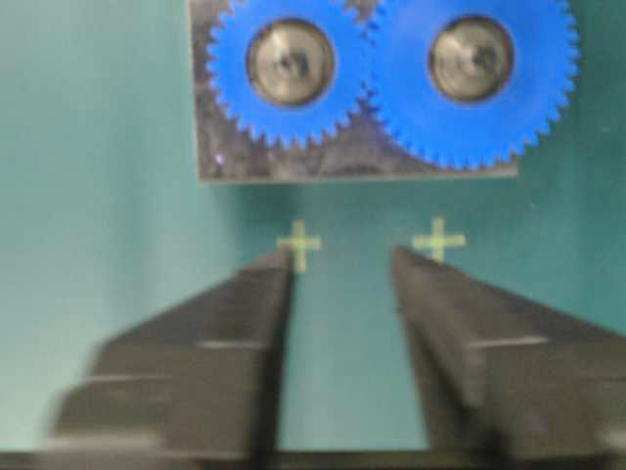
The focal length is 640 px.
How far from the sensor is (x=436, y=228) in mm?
326

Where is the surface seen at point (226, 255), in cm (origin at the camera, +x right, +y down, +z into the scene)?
(-4.2, 0.5, 32.5)

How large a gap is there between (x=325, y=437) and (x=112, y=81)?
0.215 m

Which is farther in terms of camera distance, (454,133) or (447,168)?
(447,168)

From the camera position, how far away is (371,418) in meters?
0.346

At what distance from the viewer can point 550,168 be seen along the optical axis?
1.054 ft

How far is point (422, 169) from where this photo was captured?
0.296m

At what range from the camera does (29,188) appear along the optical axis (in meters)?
0.317

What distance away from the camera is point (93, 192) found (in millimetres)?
318

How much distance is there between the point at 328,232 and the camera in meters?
0.324

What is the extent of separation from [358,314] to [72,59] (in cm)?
19.0

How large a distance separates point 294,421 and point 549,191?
0.591 feet

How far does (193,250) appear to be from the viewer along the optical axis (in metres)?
0.324

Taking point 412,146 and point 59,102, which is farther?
point 59,102

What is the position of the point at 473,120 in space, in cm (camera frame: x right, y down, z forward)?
(6.5, -4.9, 25.1)

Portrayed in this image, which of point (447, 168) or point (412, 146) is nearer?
point (412, 146)

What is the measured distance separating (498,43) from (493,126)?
0.104ft

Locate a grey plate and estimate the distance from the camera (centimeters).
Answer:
(211, 148), 29.0 centimeters
